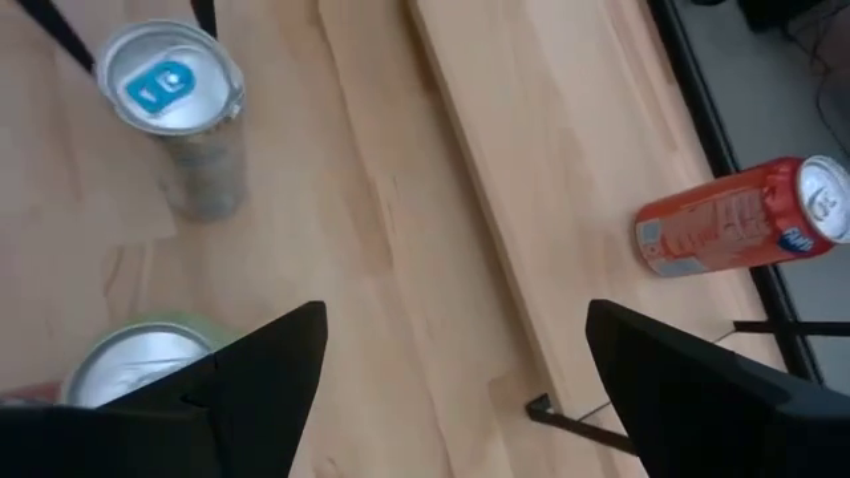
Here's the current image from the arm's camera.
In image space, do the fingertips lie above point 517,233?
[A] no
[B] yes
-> A
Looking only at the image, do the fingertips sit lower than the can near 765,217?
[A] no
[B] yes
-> B
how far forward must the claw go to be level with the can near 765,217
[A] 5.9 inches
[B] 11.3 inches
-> A
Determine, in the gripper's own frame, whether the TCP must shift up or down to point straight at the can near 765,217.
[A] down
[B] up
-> A
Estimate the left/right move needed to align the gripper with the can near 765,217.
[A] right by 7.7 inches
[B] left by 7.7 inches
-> A
